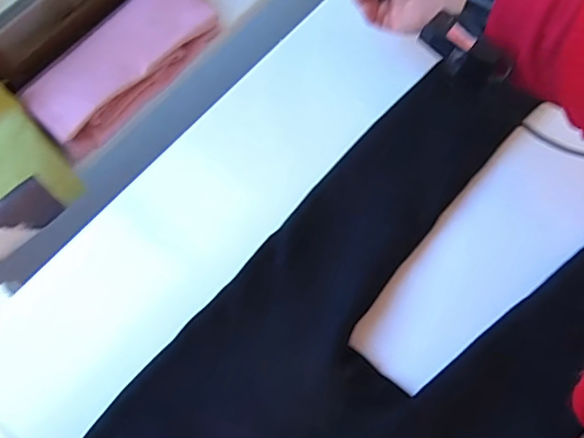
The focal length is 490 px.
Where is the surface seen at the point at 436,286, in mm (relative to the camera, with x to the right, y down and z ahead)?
(156, 73, 520)

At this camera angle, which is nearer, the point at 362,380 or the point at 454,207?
the point at 362,380

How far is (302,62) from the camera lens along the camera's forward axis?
0.617 meters

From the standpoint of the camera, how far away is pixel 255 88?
61.4 centimetres

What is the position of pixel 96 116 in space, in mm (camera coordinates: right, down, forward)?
(-230, -121, 603)

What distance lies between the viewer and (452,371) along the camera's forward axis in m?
0.489

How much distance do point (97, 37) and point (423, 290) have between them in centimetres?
49.8

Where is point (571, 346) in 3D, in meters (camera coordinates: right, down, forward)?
(0.277, 0.126, 0.472)

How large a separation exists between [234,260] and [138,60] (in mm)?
270

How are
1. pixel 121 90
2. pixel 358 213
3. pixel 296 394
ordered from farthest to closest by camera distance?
pixel 121 90
pixel 358 213
pixel 296 394

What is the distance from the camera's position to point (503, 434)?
451 mm

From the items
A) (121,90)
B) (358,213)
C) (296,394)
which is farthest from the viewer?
(121,90)

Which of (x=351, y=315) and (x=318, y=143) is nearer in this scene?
(x=351, y=315)

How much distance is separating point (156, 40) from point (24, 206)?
0.822 ft

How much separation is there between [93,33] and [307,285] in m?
0.415

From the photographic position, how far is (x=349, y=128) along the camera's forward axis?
2.108ft

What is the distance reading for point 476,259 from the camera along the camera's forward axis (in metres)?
0.526

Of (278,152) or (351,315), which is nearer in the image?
(351,315)

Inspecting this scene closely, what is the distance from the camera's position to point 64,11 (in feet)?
2.044

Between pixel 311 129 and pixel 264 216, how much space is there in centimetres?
12.8

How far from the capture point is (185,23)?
632 mm

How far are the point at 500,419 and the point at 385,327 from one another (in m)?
0.138

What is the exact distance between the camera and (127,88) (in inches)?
23.75
